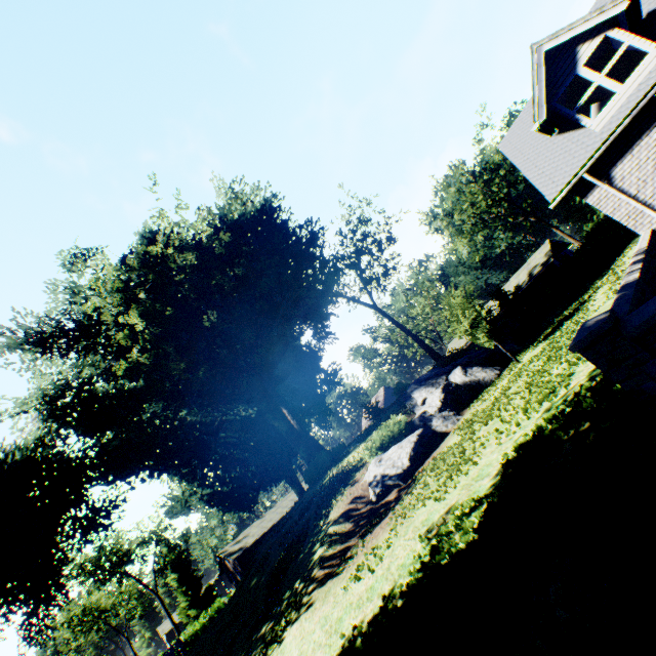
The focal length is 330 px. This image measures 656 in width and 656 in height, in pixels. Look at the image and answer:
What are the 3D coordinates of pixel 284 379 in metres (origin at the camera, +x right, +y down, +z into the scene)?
(-4.81, 5.72, 36.25)

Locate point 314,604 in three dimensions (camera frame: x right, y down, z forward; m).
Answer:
(-0.34, 6.74, 8.01)

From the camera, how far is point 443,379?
19484 mm

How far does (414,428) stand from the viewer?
53.4ft

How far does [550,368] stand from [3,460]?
3524 centimetres

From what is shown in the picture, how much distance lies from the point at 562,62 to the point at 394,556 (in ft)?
47.9

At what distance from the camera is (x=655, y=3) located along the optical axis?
9.73 metres

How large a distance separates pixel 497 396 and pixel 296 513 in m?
14.5

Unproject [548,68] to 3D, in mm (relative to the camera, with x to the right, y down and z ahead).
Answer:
(7050, -8293, 10469)

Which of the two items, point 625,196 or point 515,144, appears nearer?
point 625,196

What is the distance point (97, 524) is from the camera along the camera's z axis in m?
25.1

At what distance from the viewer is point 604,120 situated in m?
9.98

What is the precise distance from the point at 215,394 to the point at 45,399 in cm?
1219

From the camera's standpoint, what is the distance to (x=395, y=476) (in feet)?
42.1

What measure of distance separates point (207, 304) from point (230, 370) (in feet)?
19.4

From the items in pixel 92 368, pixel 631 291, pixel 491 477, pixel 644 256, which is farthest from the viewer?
pixel 92 368

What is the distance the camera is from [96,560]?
46312 mm

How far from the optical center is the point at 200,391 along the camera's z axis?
84.5 feet

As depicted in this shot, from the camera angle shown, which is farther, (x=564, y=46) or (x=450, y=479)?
(x=564, y=46)

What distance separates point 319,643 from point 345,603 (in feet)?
2.53

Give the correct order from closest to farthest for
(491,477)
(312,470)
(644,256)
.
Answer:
(491,477)
(644,256)
(312,470)

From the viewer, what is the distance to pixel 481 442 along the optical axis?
830cm

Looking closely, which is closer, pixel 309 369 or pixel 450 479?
pixel 450 479
